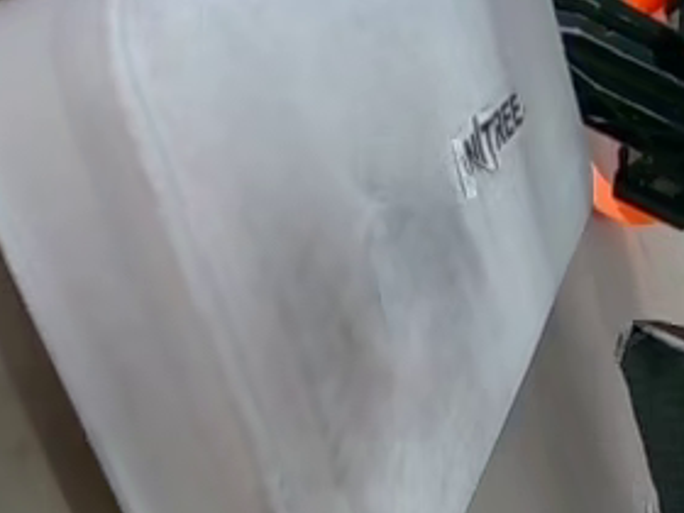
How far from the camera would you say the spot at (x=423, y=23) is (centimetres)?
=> 16.1 cm
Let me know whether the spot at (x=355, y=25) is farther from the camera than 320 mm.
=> no
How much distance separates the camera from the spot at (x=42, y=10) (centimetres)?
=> 9.3 cm
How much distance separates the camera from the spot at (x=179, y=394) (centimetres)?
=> 9.5 cm
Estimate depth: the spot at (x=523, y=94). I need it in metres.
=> 0.205 m
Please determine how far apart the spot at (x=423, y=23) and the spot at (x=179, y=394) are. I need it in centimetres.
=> 8.8 cm
